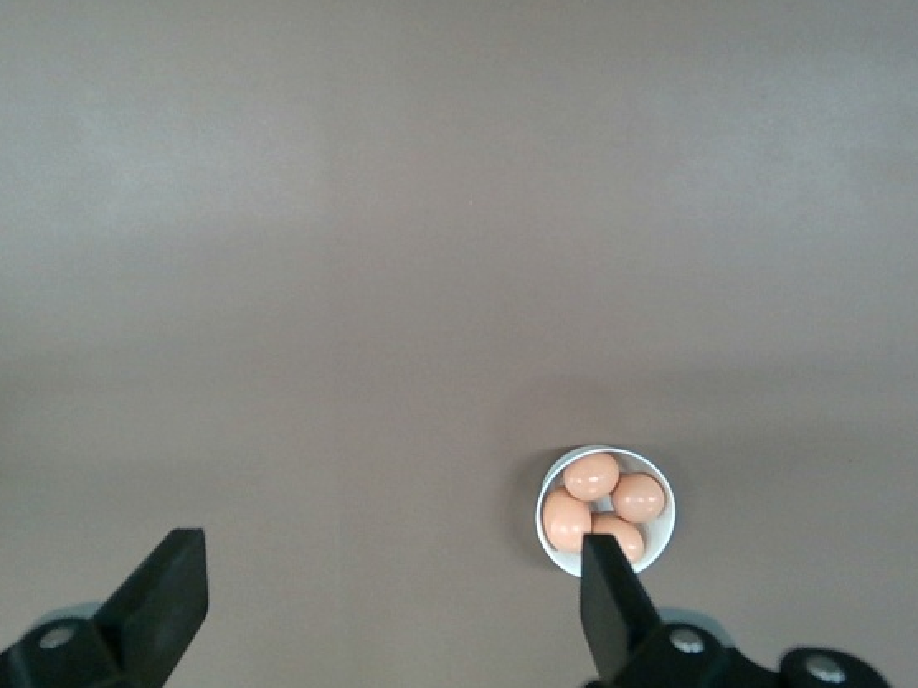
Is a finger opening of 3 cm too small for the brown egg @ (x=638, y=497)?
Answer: Yes.
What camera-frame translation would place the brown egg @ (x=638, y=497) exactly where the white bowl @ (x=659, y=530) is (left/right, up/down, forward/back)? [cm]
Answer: Right: 2.1 cm, then down: 3.1 cm, then forward: 0.9 cm.
